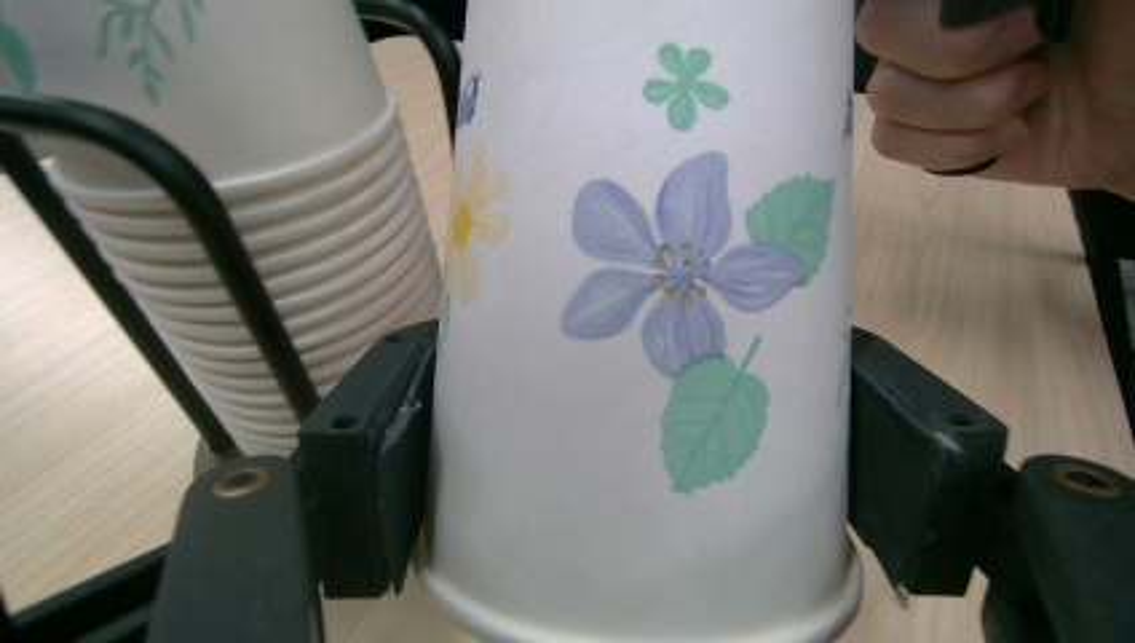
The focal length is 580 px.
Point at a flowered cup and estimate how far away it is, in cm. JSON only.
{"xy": [641, 521], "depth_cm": 5.5}
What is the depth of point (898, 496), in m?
0.06
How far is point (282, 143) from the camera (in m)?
0.11
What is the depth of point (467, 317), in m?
0.06
